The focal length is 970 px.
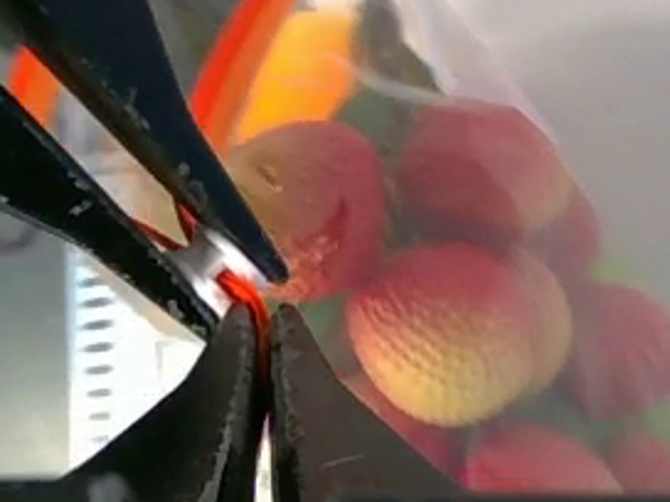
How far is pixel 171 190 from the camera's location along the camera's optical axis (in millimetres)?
152

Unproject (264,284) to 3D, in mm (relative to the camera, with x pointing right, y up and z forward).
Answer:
(-13, -6, 174)

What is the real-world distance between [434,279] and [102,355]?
296mm

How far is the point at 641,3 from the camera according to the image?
36.1cm

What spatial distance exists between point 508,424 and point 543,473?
13 millimetres

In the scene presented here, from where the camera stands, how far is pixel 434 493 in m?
0.082

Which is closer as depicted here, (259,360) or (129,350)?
(259,360)

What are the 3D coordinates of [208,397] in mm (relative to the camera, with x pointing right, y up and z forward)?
(-14, -16, 104)

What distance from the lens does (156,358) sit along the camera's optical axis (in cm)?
44.7

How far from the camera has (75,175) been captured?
0.139m

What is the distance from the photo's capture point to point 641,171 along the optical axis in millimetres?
355

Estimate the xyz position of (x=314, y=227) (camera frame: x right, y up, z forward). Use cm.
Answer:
(-0.5, 0.5, 19.7)

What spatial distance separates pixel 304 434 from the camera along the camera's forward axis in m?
0.094

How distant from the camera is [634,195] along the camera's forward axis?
35.5cm

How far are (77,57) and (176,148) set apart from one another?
2.4cm

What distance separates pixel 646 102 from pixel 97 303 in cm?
26.7

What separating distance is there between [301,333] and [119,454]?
0.046 meters

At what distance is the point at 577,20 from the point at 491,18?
0.114 feet

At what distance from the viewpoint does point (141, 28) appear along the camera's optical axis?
0.131 metres
